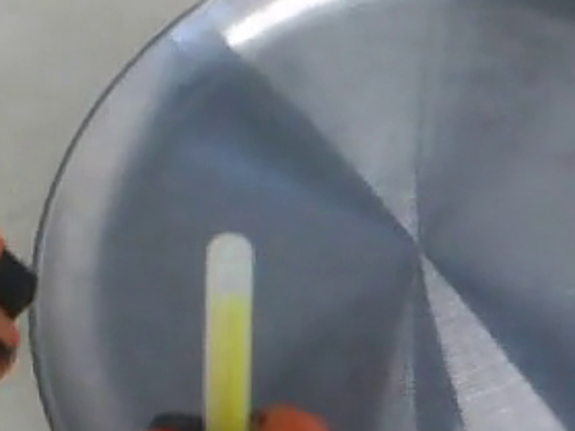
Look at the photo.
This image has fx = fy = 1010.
measured depth of the surface at 11,106 (centimeters): 41.2
direct distance the surface at 442,361–the surface at 231,29 (centimeters): 15.5
the surface at 209,172 camera depth (centimeters): 37.0
